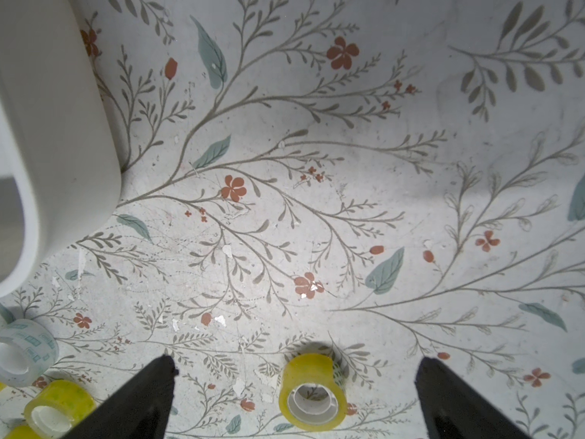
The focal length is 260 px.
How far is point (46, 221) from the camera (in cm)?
10.1
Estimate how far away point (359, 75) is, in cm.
13.4
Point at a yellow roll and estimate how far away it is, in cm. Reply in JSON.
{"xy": [63, 404], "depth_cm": 21.4}
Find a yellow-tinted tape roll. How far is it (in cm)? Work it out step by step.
Pixel: (316, 413)
Opposite edges: (280, 392), (343, 392)
Size in pixels = 343 - 280 = 63 px
Physical size ~ 4.3 cm
Depth = focal length * physical size / size in pixels = 260 * 4.3 / 63 = 17.7 cm
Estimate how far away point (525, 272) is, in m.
0.156
